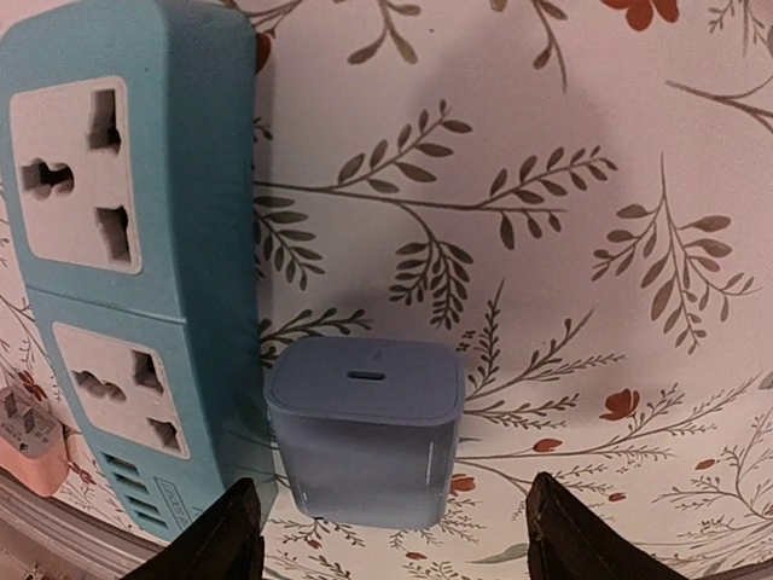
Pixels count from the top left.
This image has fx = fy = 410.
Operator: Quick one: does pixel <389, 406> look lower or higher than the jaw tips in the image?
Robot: higher
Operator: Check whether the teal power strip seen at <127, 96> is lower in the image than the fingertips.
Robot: no
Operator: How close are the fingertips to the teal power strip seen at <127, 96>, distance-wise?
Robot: approx. 4.0 inches
